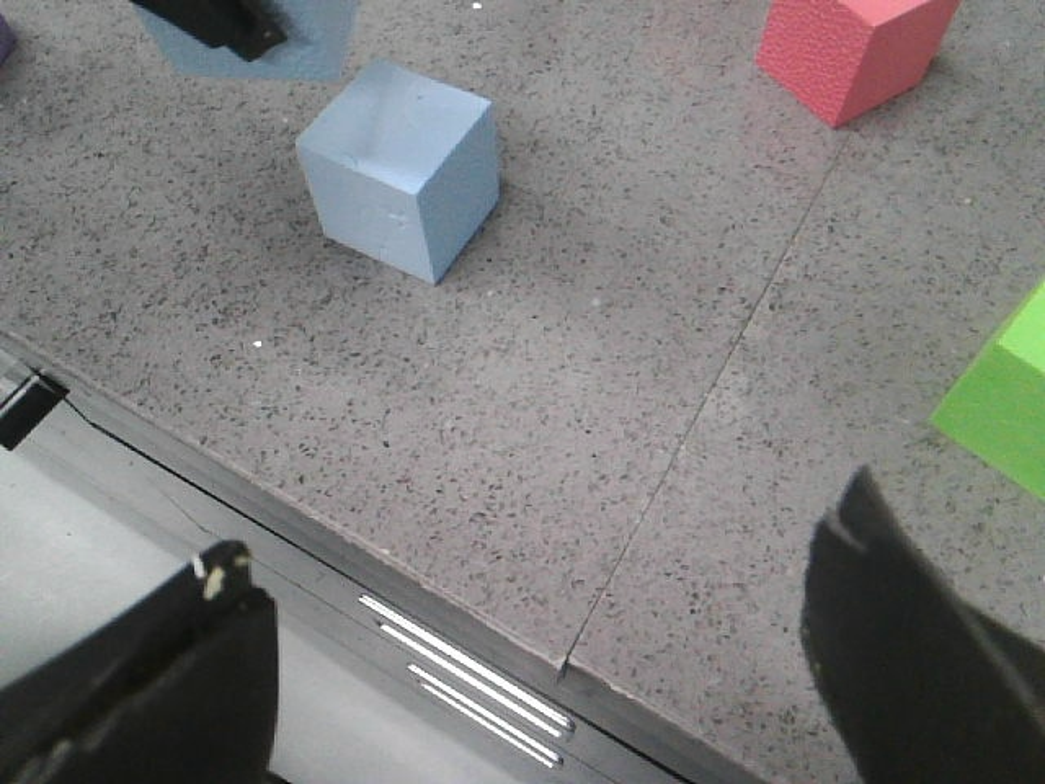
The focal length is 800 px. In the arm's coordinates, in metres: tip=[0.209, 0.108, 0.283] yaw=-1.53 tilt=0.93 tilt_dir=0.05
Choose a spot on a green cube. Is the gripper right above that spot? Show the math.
Green cube: at (991, 412)
Where the gripper would land: (551, 761)
Gap right in the picture ≈ 0.164 m
Gap up in the picture ≈ 0.108 m
Picture right, in the arm's axes = (cos(yaw), sin(yaw)) = (cos(-1.53), sin(-1.53)) = (0.041, -0.999)
Picture up, in the arm's axes = (-sin(yaw), cos(yaw)) = (0.999, 0.041)
Move = gap right × picture right + gap up × picture up = 0.164 × (0.041, -0.999) + 0.108 × (0.999, 0.041) = (0.115, -0.159) m
Target = tip + move = (0.209, 0.108) + (0.115, -0.159) = (0.324, -0.051) m
Distance to move = √(0.115² + (-0.159)²) = 0.196 m
Lined up (within 0.02 m)? 0.196 ≥ 0.02, so no
